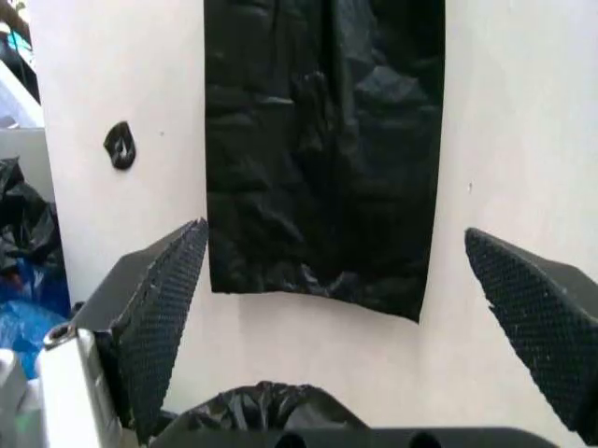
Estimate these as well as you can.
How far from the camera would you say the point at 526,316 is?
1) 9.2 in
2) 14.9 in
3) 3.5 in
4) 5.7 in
3
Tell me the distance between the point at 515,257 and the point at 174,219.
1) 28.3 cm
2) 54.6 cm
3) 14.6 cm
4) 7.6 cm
2
